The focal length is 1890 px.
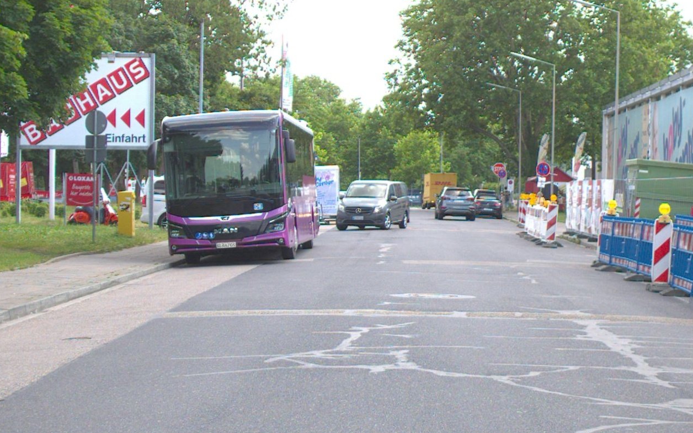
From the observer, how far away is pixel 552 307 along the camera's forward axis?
24.0m

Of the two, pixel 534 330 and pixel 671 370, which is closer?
pixel 671 370

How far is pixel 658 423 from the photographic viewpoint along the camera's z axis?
12786 millimetres

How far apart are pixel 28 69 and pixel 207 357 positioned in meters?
24.5

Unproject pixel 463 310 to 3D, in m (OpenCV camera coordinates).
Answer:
(1.41, 1.14, 22.89)

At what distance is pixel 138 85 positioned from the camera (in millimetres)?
58389

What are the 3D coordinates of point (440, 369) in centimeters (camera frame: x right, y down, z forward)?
(79, 127, 1578)

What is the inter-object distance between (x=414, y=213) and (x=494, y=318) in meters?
49.3

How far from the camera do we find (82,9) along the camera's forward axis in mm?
40152

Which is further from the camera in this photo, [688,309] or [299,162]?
[299,162]

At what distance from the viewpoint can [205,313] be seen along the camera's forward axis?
22608mm

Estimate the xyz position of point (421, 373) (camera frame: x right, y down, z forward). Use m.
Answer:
(0.61, 1.27, 15.44)

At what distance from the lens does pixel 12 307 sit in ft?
76.3

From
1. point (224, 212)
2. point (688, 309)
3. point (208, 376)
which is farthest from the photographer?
point (224, 212)

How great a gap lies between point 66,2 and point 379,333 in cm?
2321

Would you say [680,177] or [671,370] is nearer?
[671,370]

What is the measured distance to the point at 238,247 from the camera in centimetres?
4014

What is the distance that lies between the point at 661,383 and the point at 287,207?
80.3 ft

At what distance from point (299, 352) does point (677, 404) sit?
445cm

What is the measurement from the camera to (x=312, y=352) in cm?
1724

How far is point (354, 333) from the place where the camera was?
19251 mm

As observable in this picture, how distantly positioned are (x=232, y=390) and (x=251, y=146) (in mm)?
26732

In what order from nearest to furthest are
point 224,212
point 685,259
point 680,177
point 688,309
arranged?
point 688,309 → point 685,259 → point 224,212 → point 680,177
